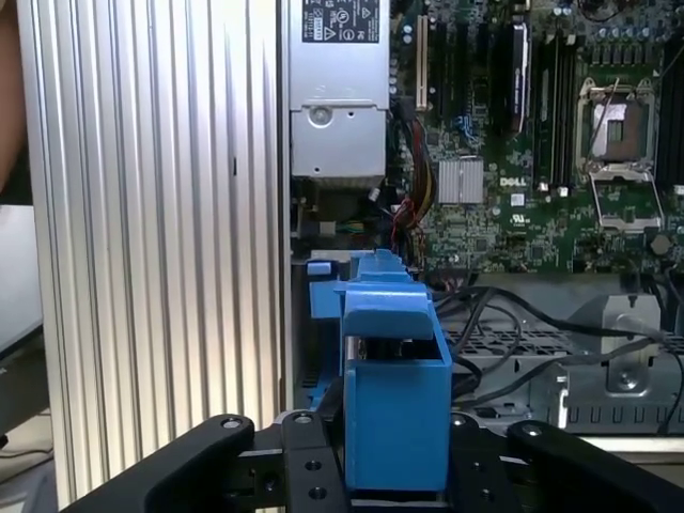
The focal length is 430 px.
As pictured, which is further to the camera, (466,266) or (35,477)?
(35,477)

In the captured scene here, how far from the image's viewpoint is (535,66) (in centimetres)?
40.2

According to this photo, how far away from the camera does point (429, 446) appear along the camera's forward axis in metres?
0.10

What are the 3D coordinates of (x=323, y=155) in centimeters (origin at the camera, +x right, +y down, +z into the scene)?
(-1.2, -7.1, 28.0)

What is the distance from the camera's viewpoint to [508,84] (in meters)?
0.36

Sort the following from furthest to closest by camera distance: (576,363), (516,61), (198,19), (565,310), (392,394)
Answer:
(565,310) > (198,19) > (516,61) > (576,363) > (392,394)

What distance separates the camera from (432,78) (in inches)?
16.26

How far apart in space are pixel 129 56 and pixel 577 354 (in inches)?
20.16

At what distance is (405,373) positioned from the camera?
0.10 metres

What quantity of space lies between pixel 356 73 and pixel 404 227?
143mm

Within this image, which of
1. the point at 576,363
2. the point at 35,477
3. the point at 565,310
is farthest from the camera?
the point at 35,477

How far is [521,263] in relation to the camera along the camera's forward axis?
1.420ft

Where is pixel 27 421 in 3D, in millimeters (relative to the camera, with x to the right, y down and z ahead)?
(-422, 214, 563)

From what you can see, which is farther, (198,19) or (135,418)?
(135,418)

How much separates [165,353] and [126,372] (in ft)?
0.15

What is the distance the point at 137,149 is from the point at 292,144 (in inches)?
9.24

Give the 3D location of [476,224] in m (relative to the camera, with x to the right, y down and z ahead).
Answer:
(0.137, -0.038, 0.429)

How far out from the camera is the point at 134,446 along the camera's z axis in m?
0.45

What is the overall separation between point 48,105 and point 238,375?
13.34 inches

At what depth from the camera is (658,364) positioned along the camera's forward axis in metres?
0.36

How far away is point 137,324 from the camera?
1.450ft

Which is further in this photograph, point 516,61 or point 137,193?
point 137,193

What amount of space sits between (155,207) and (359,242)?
22.0cm
